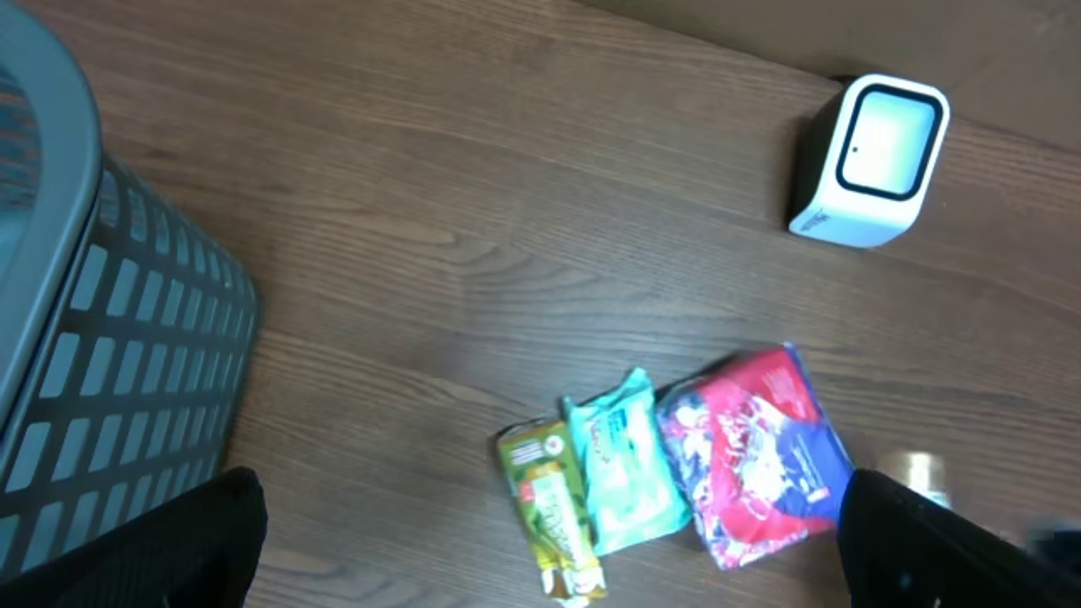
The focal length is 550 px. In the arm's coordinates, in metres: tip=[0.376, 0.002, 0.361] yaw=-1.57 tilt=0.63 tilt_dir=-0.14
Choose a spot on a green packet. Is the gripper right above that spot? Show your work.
Green packet: pixel (534, 446)
Where the gripper would land: (494, 421)
Offset right in the image: about 0.030 m
Offset up in the image: about -0.017 m
Image right, in the arm's axes = (cos(yaw), sin(yaw)) = (cos(-1.57), sin(-1.57)) = (0.001, -1.000)
Image up, in the arm's axes = (-sin(yaw), cos(yaw)) = (1.000, 0.001)
Move = offset right * image right + offset up * image up = 0.030 * (0.001, -1.000) + (-0.017) * (1.000, 0.001) = (-0.017, -0.030) m
Target = tip + move = (0.376, 0.002) + (-0.017, -0.030) = (0.359, -0.028) m
Distance to move = sqrt((-0.017)^2 + (-0.030)^2) = 0.034 m
Lined up (within 0.02 m)? 0.034 >= 0.02, so no
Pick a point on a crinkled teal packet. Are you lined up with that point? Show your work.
Crinkled teal packet: pixel (639, 509)
Where the gripper would land: (494, 421)
Offset right in the image: about 0.115 m
Offset up in the image: about -0.066 m
Image right, in the arm's axes = (cos(yaw), sin(yaw)) = (cos(-1.57), sin(-1.57)) = (0.001, -1.000)
Image up, in the arm's axes = (-sin(yaw), cos(yaw)) = (1.000, 0.001)
Move = offset right * image right + offset up * image up = 0.115 * (0.001, -1.000) + (-0.066) * (1.000, 0.001) = (-0.066, -0.115) m
Target = tip + move = (0.376, 0.002) + (-0.066, -0.115) = (0.310, -0.113) m
Distance to move = sqrt((-0.066)^2 + (-0.115)^2) = 0.133 m
Lined up (within 0.02 m)? 0.133 >= 0.02, so no
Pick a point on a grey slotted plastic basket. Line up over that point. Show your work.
Grey slotted plastic basket: pixel (129, 303)
Where the gripper would land: (494, 421)
Offset right in the image: about -0.173 m
Offset up in the image: about 0.059 m
Image right, in the arm's axes = (cos(yaw), sin(yaw)) = (cos(-1.57), sin(-1.57)) = (0.001, -1.000)
Image up, in the arm's axes = (-sin(yaw), cos(yaw)) = (1.000, 0.001)
Move = offset right * image right + offset up * image up = -0.173 * (0.001, -1.000) + 0.059 * (1.000, 0.001) = (0.059, 0.173) m
Target = tip + move = (0.376, 0.002) + (0.059, 0.173) = (0.435, 0.175) m
Distance to move = sqrt(0.059^2 + 0.173^2) = 0.183 m
Lined up before the move (within 0.02 m)? 0.183 >= 0.02, so no
